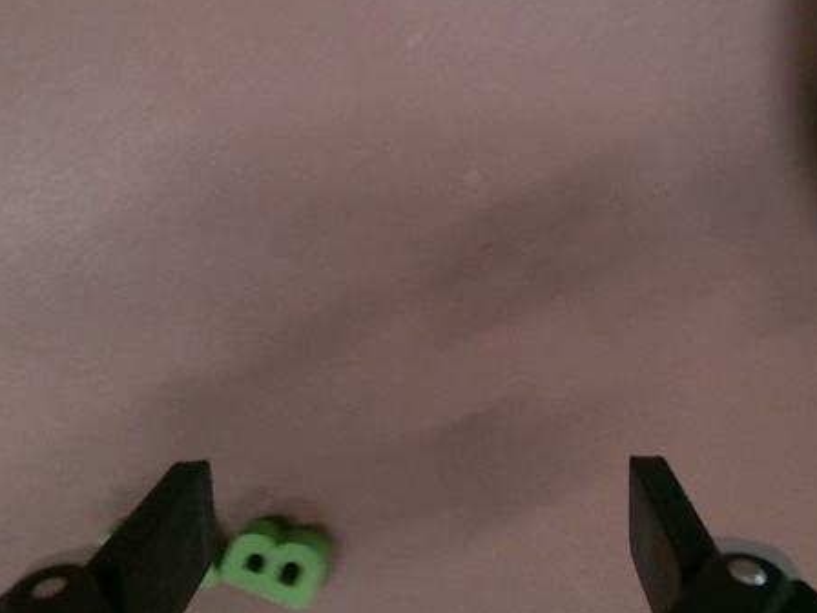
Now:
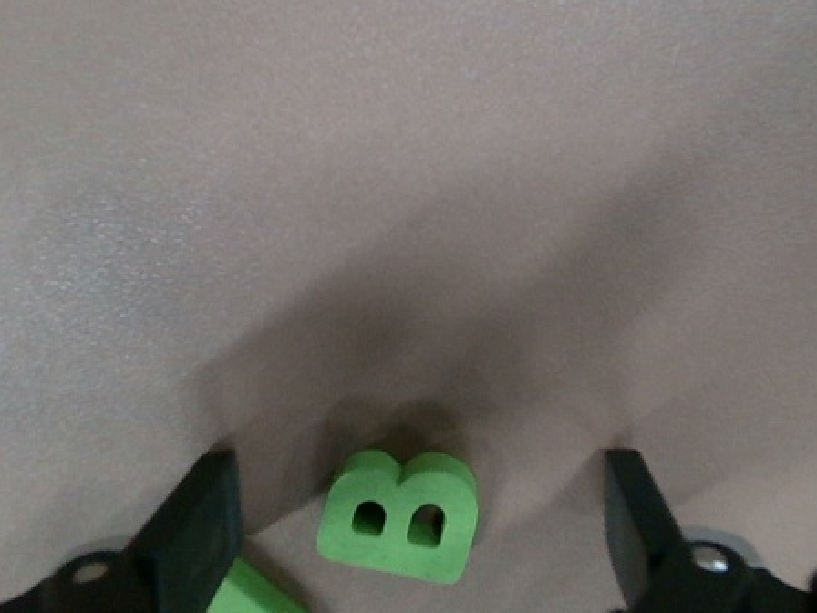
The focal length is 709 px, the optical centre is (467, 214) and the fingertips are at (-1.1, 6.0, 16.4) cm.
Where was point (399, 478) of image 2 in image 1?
[277, 543]
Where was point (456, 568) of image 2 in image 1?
[305, 601]
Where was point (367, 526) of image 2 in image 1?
[253, 567]
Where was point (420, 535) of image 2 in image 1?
[284, 579]
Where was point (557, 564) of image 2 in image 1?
[381, 601]
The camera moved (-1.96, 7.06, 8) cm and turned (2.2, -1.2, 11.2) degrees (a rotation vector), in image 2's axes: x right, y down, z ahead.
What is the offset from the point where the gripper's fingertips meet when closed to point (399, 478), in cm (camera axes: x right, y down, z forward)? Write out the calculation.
Match in image 1: (277, 543)
Lens distortion: small
Corrected for the turn = (277, 543) rotated by (-2.2, 1.2, -11.2) degrees = (360, 605)
Shift in y = 605 - 478 = 127 px
Pixels from centre = 605 - 214 = 391 px
Depth = (focal length · move down - pixels from centre · move ahead) / shift = (709 · 7.06 - 391 · 8) / 127 = (5005.54 - 3128) / 127 = 1877.54 / 127 = 14.8 cm
Right of the camera = (x - centre x) · depth / focal length = (399 - 467) · 14.8 / 709 = -1.4 cm
Down from the camera = (y - centre y) · depth / focal length = (478 - 214) · 14.8 / 709 = 5.5 cm
Offset = (right, down, depth) - fingertips = (-1.4, 5.5, 14.8) - (-1.1, 6.0, 16.4) = (-0.3, -0.5, -1.6) cm
Is that point where the fingertips would close? yes
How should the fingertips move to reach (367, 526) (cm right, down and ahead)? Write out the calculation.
Match in image 1: (253, 567)
Lens distortion: small
Corrected for the turn = (253, 567) rotated by (-2.2, 1.2, -11.2) degrees = (341, 634)
Shift in y = 634 - 526 = 108 px
Pixels from centre = 634 - 214 = 420 px
Depth = (focal length · move down - pixels from centre · move ahead) / shift = (709 · 7.06 - 420 · 8) / 108 = (5005.54 - 3360) / 108 = 1645.54 / 108 = 15.2 cm
Right of the camera = (x - centre x) · depth / focal length = (367 - 467) · 15.2 / 709 = -2.1 cm
Down from the camera = (y - centre y) · depth / focal length = (526 - 214) · 15.2 / 709 = 6.7 cm
Offset = (right, down, depth) - fingertips = (-2.1, 6.7, 15.2) - (-1.1, 6.0, 16.4) = (-1.0, 0.7, -1.2) cm
Is that point where the fingertips would close? yes
